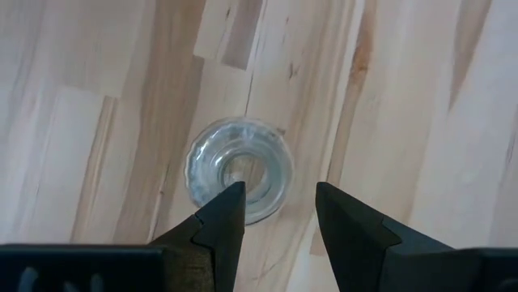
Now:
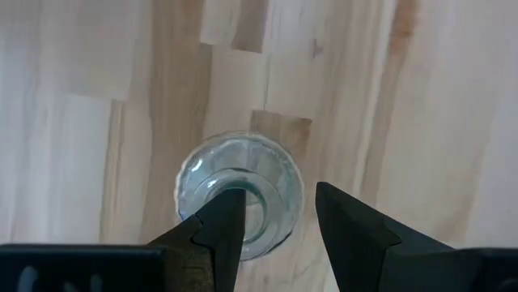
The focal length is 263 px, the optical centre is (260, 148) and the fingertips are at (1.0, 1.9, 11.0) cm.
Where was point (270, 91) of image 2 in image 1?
[251, 102]
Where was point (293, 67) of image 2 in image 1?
[272, 85]
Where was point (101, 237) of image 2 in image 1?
[75, 231]
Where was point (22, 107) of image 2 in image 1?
[9, 95]
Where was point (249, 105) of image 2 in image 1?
[232, 113]
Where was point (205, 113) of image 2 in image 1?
[192, 116]
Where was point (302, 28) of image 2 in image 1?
[282, 54]
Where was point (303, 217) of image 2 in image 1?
[278, 212]
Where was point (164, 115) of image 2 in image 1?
[154, 115]
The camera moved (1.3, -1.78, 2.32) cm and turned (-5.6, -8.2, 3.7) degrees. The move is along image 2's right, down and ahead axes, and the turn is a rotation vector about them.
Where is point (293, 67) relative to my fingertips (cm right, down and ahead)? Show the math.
Match in image 1: (272, 85)
Lens distortion: small
Corrected for the turn = (272, 85) rotated by (5.6, 8.2, -3.7) degrees = (306, 54)
Parallax in x = 306 - 293 = 13 px
Pixels from centre = 306 - 260 = 46 px
Depth = (focal length × move right - pixels from centre × move ahead) / parallax = (263 × 1.3 - 46 × 2.32) / 13 = (341.9 - 106.72) / 13 = 235.18 / 13 = 18.1 cm
Right of the camera = (x - centre x) × depth / focal length = (293 - 260) × 18.1 / 263 = 2.3 cm
Down from the camera = (y - centre y) × depth / focal length = (67 - 148) × 18.1 / 263 = -5.6 cm
From the fingertips = (right, down, depth) - fingertips = (2.3, -5.6, 18.1) - (1.0, 1.9, 11.0) = (1.3, -7.5, 7.1) cm
Between the fingers? no
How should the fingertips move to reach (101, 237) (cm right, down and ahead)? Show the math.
Match in image 1: (75, 231)
Lens distortion: small
Corrected for the turn = (75, 231) rotated by (5.6, 8.2, -3.7) degrees = (134, 207)
Parallax in x = 134 - 101 = 33 px
Pixels from centre = 134 - 260 = -126 px
Depth = (focal length × move right - pixels from centre × move ahead) / parallax = (263 × 1.3 - (-126) × 2.32) / 33 = (341.9 - (-292.32)) / 33 = 634.22 / 33 = 19.2 cm
Right of the camera ≈ -11.8 cm
Down from the camera ≈ 6.6 cm
From the fingertips = (right, down, depth) - fingertips = (-11.8, 6.6, 19.2) - (1.0, 1.9, 11.0) = (-12.8, 4.7, 8.2) cm
Between the fingers? no
